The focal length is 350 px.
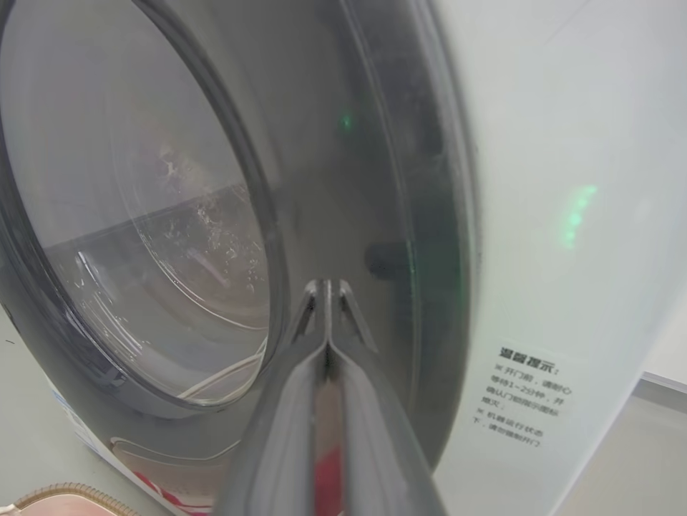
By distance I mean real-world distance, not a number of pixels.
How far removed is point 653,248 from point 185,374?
0.947 ft

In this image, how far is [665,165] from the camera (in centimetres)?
11.2

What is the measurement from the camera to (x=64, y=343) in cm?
29.1

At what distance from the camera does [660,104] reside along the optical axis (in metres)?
0.108

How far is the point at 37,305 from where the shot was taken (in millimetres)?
291

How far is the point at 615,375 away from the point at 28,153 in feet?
1.325

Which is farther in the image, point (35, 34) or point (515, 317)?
point (35, 34)

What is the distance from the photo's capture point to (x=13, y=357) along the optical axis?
67.1 cm

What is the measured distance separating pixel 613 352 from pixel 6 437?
2.636 feet

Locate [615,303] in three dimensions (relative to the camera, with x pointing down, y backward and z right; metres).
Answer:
(0.016, -0.130, 0.097)

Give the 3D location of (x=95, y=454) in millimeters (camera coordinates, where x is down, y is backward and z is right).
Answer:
(313, -505, -397)

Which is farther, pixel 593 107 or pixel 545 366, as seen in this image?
pixel 545 366

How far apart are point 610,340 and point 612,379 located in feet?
0.059

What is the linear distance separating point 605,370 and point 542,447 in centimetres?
4.9

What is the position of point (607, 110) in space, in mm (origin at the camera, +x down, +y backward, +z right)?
(-44, -114, 79)

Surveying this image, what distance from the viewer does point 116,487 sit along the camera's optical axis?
18.23 inches

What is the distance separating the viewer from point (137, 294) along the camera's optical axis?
1.024 feet

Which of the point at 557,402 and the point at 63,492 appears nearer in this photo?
the point at 557,402

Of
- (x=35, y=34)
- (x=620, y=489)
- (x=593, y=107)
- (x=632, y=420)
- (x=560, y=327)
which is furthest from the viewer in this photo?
(x=632, y=420)

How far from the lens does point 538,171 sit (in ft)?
0.413

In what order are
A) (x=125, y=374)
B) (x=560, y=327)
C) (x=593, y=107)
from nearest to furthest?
(x=593, y=107) → (x=560, y=327) → (x=125, y=374)

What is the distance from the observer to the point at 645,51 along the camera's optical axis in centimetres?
10.5

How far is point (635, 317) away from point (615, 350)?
1.5cm
